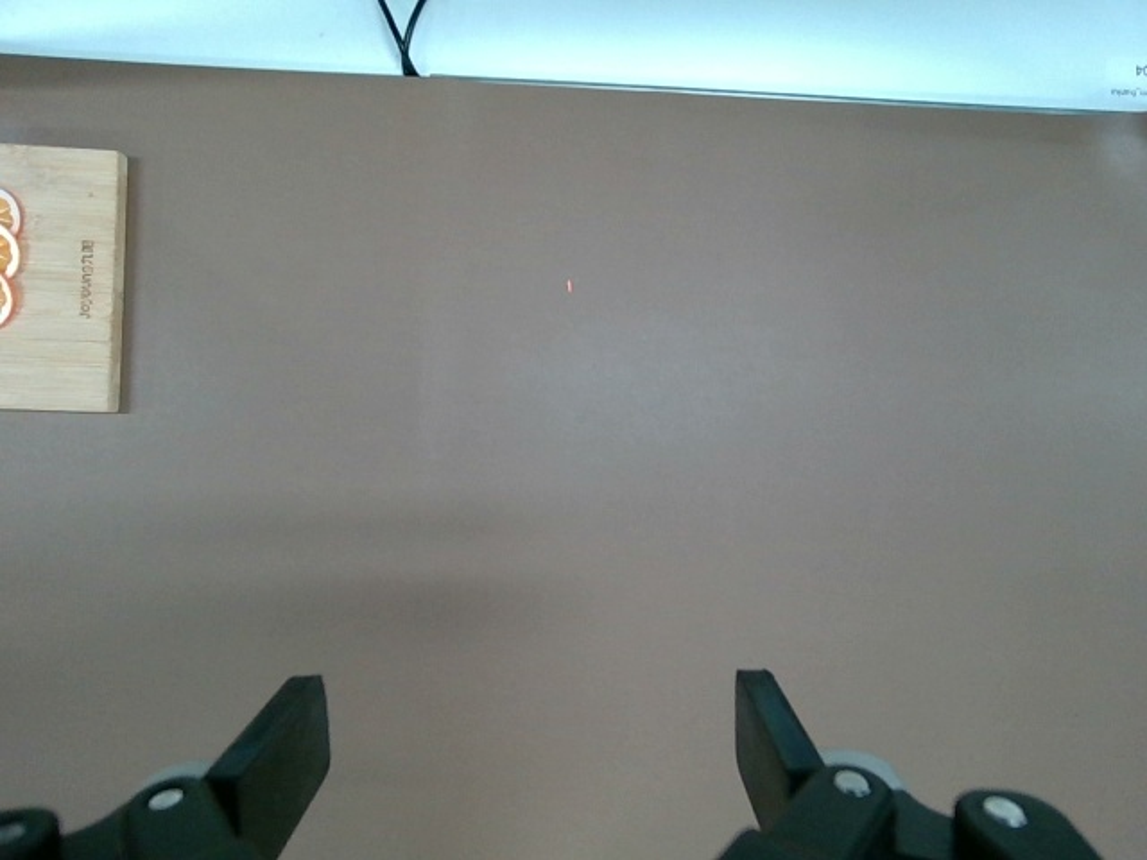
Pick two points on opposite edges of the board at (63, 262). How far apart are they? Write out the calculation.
Physical size ≈ 23.3 cm
Edges: (63, 149), (63, 409)
Size in pixels = 409 − 149 = 260 px
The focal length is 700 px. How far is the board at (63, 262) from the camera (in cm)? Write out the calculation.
Distance = focal length × physical size ÷ size in pixels = 700 × 23.3 ÷ 260 = 62.7 cm
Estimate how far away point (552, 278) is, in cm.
65.7
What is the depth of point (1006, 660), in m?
0.68
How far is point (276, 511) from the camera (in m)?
0.64
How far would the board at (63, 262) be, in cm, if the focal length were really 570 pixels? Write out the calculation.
Distance = focal length × physical size ÷ size in pixels = 570 × 23.3 ÷ 260 = 51.1 cm
